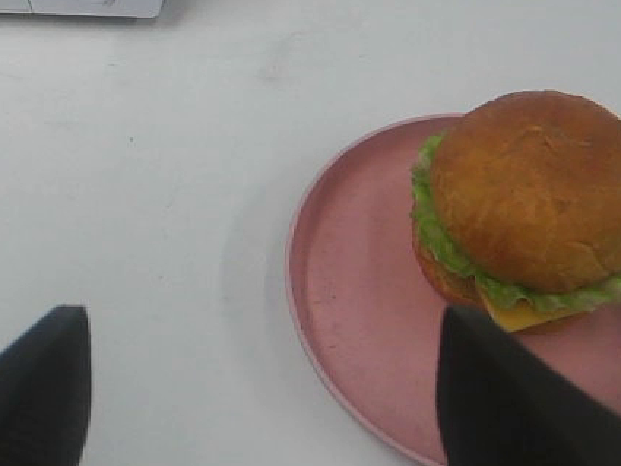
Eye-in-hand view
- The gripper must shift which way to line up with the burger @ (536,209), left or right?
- Relative to the gripper, the burger @ (536,209) is on the right.
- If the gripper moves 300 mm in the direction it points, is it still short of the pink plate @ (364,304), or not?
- no
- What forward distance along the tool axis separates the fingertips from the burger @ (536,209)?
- Moving straight along its axis, the tool tip reaches the level of the burger @ (536,209) after 17.3 cm.
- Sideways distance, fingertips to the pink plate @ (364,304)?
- To be in line with the pink plate @ (364,304), the fingertips should slide 5.5 cm right.
